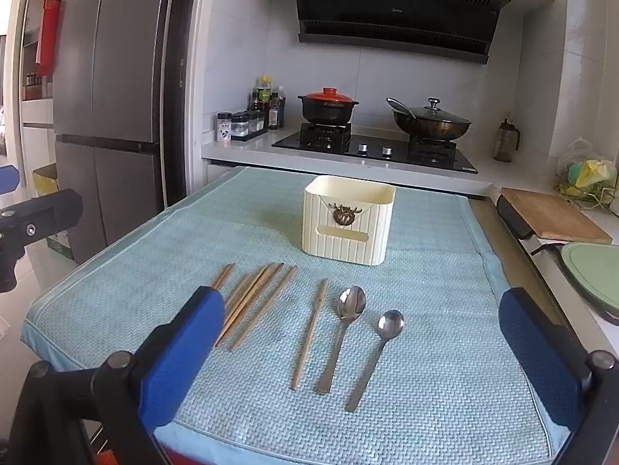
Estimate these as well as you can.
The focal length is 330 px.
In the depth comparison of the wooden cutting board and the stove @ (x=312, y=138), the closer one is the wooden cutting board.
The cream utensil holder sits 23.3 inches from the camera.
The width of the cream utensil holder is 6.2 inches.
